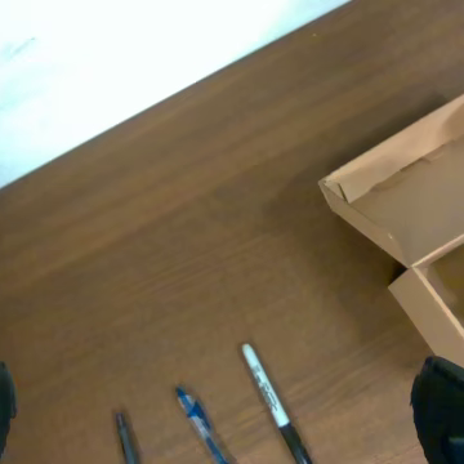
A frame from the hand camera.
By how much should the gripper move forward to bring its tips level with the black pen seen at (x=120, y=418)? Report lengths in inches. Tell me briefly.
About 9.7 inches along the axis.
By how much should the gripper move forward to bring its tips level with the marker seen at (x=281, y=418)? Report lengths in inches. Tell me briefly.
About 8.7 inches along the axis.
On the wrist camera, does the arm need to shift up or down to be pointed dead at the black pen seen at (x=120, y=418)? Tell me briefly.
Looks like down.
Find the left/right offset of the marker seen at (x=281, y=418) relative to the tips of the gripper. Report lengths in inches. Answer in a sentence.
My estimate is 2.5 inches right.
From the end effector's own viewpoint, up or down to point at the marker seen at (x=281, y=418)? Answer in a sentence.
I'd say down.
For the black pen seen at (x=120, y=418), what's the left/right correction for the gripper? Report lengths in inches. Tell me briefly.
About 4.1 inches left.
